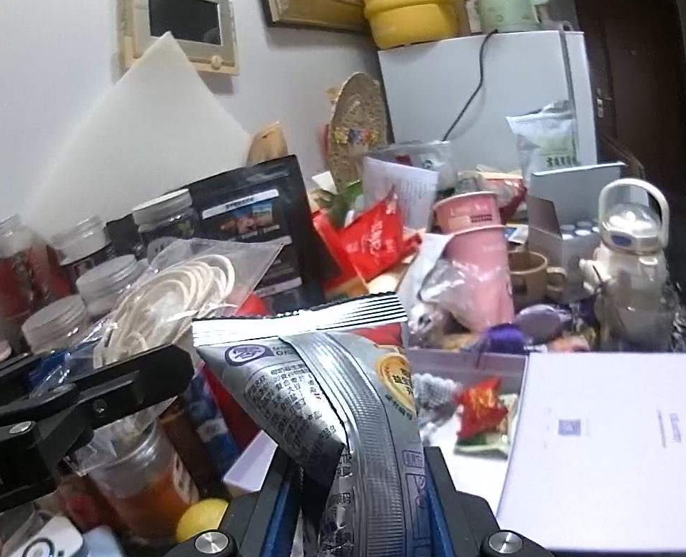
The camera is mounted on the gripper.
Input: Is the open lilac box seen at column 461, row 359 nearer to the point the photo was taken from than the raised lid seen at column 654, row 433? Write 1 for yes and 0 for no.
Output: 0
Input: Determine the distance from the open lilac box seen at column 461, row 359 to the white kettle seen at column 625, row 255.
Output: About 24.3cm.
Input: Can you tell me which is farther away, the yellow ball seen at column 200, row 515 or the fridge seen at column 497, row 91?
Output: The fridge.
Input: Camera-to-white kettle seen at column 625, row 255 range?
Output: About 44.5cm.
